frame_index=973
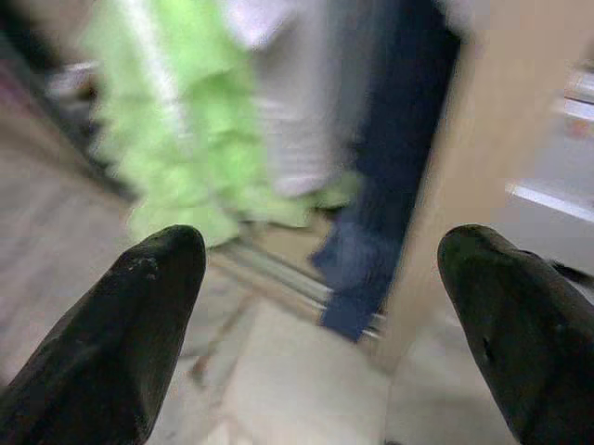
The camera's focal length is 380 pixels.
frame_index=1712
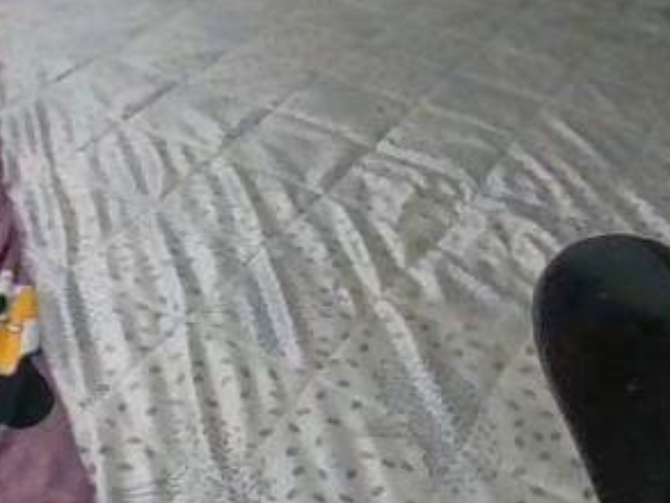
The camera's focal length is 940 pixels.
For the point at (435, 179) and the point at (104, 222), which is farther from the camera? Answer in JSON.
{"answer": "point at (435, 179)"}
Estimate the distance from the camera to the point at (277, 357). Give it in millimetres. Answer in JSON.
{"answer_mm": 570}
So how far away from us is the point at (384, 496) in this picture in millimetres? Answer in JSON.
{"answer_mm": 503}
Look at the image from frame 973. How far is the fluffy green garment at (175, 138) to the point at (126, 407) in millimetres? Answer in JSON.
{"answer_mm": 509}
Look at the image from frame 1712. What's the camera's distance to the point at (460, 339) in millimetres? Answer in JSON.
{"answer_mm": 613}
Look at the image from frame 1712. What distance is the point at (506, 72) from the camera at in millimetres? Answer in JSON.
{"answer_mm": 943}
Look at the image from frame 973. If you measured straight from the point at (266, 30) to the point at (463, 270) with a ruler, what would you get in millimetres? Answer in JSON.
{"answer_mm": 289}
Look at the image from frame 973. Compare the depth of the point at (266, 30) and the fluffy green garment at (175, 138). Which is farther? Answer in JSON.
{"answer": "fluffy green garment at (175, 138)"}
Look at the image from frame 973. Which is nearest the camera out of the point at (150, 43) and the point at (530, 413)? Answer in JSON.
{"answer": "point at (530, 413)"}
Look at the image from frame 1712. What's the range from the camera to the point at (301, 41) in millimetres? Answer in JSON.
{"answer_mm": 927}
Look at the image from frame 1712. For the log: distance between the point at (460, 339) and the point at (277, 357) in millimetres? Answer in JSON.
{"answer_mm": 122}
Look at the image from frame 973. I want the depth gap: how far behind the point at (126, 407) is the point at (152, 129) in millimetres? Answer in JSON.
{"answer_mm": 462}
